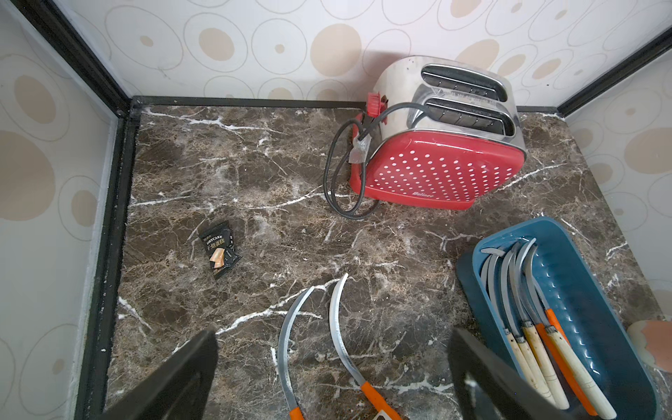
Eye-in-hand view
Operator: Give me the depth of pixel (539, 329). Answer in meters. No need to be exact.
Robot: 0.46 meters.
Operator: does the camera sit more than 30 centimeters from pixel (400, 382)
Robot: Yep.
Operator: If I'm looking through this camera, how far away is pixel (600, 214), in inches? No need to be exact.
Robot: 24 inches.
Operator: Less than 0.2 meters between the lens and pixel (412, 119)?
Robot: Nope.
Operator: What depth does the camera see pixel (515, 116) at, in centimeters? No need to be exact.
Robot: 38 centimeters.
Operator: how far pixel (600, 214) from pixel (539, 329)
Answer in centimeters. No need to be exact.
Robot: 39 centimeters.
